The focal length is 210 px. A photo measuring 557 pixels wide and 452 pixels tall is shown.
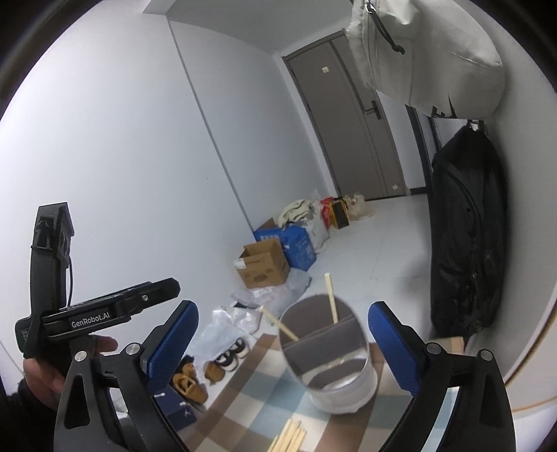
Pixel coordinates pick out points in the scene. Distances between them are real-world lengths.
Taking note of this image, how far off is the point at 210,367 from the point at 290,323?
2.656 feet

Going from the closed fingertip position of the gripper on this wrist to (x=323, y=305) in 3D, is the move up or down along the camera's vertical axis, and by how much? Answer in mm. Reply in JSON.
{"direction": "down", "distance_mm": 54}

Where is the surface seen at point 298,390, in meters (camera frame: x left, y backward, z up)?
(-0.026, -0.321, -0.272)

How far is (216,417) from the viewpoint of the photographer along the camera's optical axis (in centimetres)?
29.7

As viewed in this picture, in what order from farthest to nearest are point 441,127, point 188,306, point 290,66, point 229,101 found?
1. point 290,66
2. point 229,101
3. point 441,127
4. point 188,306

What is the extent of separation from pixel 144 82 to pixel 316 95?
1850 mm

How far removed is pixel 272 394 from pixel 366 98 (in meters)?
2.460

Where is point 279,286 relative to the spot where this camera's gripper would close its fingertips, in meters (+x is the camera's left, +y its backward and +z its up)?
(0.030, -1.096, -0.225)

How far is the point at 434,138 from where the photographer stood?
922mm

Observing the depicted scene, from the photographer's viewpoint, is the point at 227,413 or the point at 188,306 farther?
the point at 227,413

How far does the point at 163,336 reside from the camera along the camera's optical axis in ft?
0.253

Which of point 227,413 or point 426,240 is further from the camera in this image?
point 426,240

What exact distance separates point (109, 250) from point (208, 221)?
602mm

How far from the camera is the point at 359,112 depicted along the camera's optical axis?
1.903m

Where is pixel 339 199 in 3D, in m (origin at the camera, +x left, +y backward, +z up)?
(-0.511, -1.936, 0.387)

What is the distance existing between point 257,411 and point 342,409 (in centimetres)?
15.9

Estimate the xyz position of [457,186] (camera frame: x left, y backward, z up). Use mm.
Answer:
(-273, -248, 87)

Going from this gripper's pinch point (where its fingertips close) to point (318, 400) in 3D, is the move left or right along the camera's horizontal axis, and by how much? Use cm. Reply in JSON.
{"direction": "right", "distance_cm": 4.8}

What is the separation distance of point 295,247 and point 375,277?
55.1 centimetres

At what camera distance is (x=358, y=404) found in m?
0.239

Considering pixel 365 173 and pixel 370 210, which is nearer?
pixel 370 210

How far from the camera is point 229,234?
4.346 ft

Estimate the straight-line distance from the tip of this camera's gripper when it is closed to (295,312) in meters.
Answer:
0.169

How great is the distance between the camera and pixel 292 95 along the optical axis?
2.101m

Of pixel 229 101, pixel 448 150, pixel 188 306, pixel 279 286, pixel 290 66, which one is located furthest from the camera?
pixel 290 66

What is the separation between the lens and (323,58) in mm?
1708

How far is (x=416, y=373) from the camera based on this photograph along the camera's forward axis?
0.059 meters
